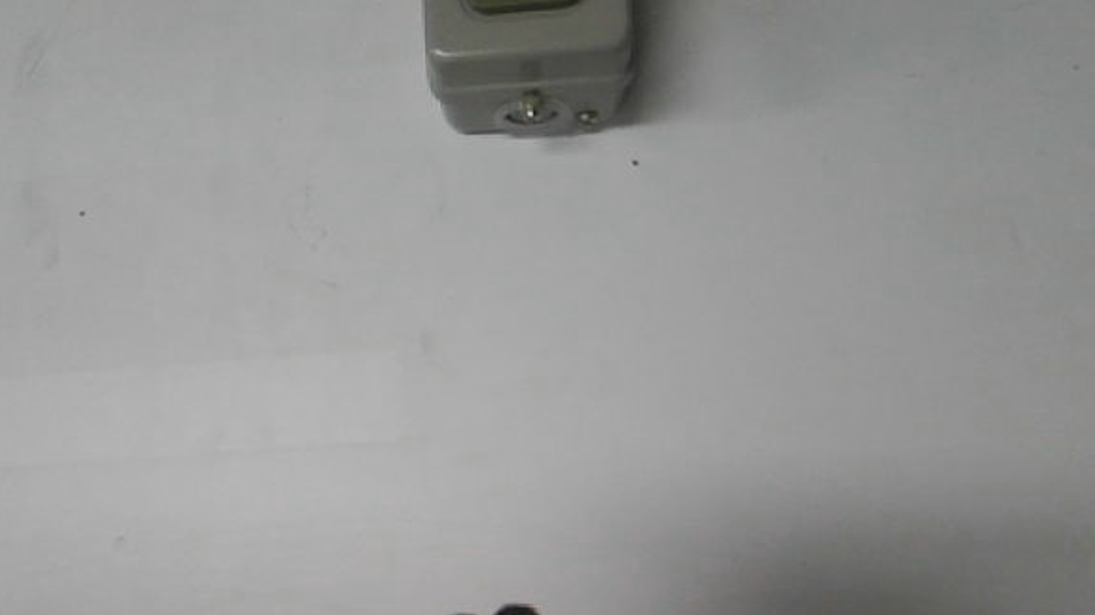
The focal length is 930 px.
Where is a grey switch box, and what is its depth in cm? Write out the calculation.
Location: (519, 63)
Edges: (427, 65), (631, 65)
Size in pixels = 631 − 427 = 204 px
Physical size ≈ 5.7 cm
Depth = focal length × physical size ÷ size in pixels = 930 × 5.7 ÷ 204 = 26.0 cm
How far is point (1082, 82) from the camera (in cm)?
29.9
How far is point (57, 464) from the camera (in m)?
0.31
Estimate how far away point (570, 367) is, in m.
0.30
